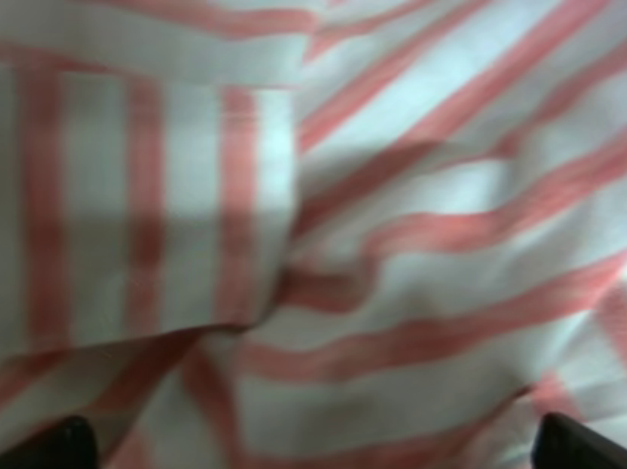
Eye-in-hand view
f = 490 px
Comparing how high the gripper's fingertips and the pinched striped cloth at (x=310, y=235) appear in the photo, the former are lower.
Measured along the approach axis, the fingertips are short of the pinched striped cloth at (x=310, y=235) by 4.0cm.
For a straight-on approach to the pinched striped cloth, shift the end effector 0.2cm right and 2.7cm up.
